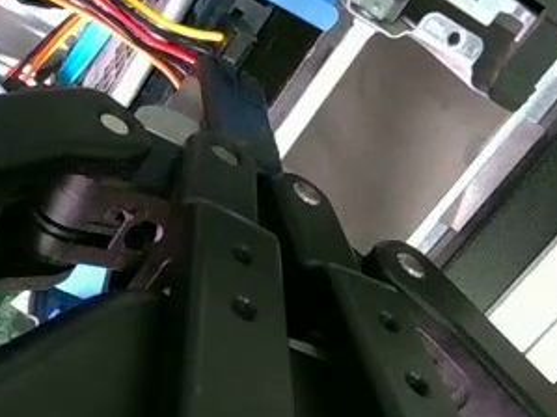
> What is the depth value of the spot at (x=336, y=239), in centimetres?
12.1 centimetres
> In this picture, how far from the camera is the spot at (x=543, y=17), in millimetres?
162 millimetres
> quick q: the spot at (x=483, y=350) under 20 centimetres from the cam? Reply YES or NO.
YES
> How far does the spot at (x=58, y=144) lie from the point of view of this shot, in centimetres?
9.9 centimetres
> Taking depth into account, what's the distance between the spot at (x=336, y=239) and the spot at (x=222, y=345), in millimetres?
47 millimetres
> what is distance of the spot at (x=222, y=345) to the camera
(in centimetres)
7.7 centimetres
